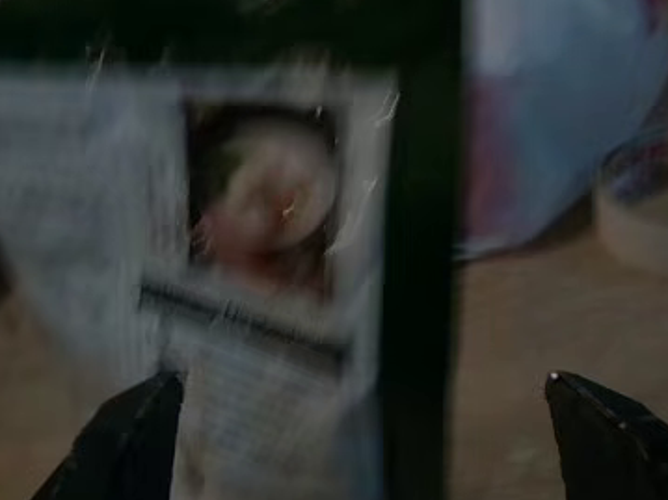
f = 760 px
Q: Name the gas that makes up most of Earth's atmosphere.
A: Nitrogen makes up most of Earth's atmosphere.
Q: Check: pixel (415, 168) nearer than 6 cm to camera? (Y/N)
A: N
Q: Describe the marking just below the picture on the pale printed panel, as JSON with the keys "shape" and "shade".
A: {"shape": "slanted band", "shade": "dark"}
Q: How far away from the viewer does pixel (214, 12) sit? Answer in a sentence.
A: The camera is 12.6 cm from pixel (214, 12).
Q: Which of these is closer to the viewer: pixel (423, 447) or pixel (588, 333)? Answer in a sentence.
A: The nearer one is pixel (423, 447).
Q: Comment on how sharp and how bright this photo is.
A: The photo is dim and badly blurred.
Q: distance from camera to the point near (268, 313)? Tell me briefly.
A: 13.5 cm from the camera.
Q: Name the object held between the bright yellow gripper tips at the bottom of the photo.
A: The gripper tips are black, not yellow.
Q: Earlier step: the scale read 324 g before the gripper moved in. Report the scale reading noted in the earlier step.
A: The scale read 324 g.
